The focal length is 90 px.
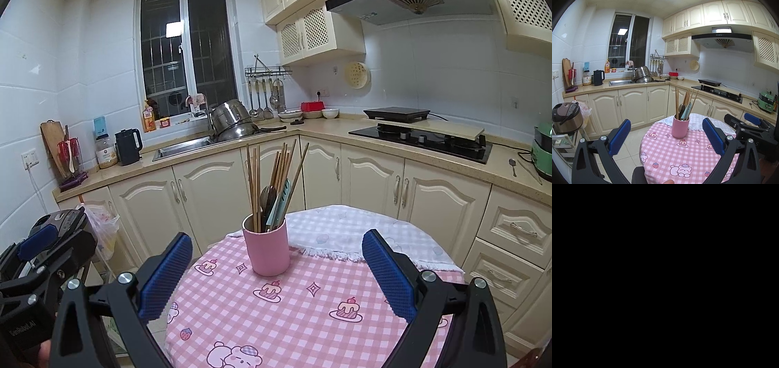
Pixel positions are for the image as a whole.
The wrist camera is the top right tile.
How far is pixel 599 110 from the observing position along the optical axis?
89.6 cm

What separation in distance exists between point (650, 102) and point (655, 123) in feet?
2.928

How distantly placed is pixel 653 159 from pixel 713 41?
4.911ft

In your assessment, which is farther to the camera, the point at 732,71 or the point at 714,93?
the point at 732,71

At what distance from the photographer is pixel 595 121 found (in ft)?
2.869

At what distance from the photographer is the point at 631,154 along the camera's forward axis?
870 millimetres

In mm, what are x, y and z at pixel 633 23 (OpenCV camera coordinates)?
(-702, -1509, 1299)

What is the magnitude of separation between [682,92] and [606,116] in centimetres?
118.2

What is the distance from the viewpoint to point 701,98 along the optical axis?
1.052 metres

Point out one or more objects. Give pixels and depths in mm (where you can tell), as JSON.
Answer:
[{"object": "rice cooker", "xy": [566, 117]}, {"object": "pink cup", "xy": [680, 126], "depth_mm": 385}, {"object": "pale teal utensil", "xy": [687, 111], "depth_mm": 433}, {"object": "white cloth", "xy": [699, 121], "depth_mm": 551}, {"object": "round table", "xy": [679, 156], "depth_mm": 298}]

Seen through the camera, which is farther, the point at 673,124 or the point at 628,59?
the point at 628,59

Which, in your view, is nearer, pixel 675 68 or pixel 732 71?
pixel 732 71

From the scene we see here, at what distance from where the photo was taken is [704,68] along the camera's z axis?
60.08 inches

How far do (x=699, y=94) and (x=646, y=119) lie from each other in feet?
3.114

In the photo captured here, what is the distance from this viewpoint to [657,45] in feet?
5.719

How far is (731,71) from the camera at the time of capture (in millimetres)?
1109

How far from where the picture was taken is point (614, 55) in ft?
4.426

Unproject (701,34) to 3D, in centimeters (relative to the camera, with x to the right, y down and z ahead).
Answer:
(48.4, -84.2, 93.6)
